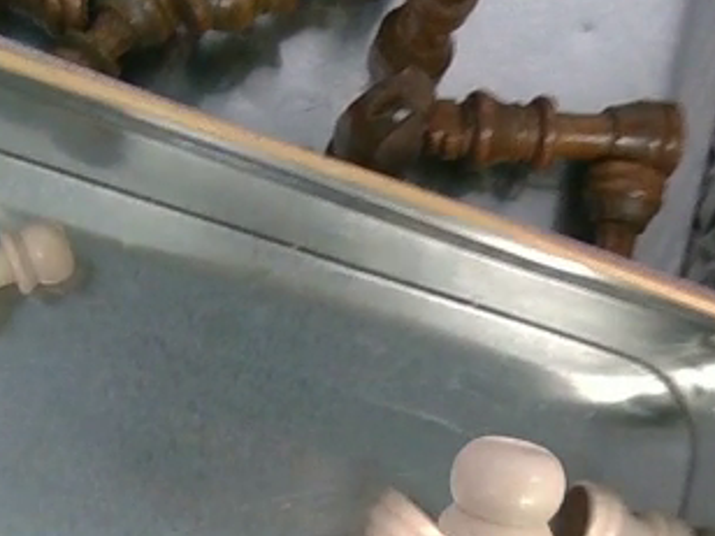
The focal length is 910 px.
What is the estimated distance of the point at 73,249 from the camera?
0.181m

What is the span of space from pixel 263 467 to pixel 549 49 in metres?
0.111

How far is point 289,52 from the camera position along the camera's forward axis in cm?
19.9

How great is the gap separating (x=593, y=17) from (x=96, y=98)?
122 millimetres

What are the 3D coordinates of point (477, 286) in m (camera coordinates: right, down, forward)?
(0.023, 0.004, 0.177)

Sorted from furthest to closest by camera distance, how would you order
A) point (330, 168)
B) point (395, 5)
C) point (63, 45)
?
point (395, 5), point (63, 45), point (330, 168)

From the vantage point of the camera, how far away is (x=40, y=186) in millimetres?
182

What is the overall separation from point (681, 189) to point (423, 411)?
0.259ft

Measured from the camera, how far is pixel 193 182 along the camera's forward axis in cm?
16.8

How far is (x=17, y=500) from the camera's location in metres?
0.170

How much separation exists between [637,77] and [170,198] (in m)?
0.108

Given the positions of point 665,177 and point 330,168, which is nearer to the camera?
point 330,168

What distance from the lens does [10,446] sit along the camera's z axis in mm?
171

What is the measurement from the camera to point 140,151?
16.2cm

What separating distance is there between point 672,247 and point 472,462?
0.132 m

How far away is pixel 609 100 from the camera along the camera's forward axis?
0.679 feet

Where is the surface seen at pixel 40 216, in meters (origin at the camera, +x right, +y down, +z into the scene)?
(-0.059, -0.009, 0.181)

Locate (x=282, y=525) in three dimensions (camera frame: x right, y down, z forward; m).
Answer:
(-0.015, 0.050, 0.176)

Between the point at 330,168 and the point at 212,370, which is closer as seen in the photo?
the point at 330,168

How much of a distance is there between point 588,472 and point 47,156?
0.124 m

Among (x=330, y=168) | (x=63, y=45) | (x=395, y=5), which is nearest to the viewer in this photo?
(x=330, y=168)

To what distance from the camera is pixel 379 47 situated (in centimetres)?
19.5
